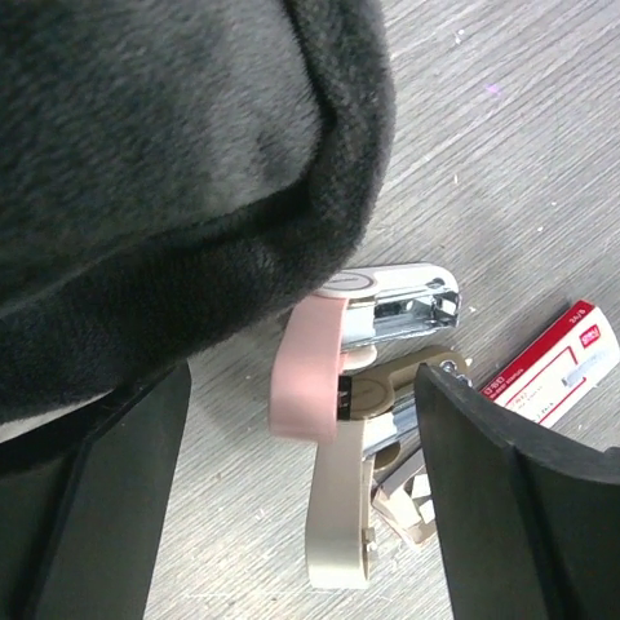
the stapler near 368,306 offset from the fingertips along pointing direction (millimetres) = 28
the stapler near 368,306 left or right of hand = right
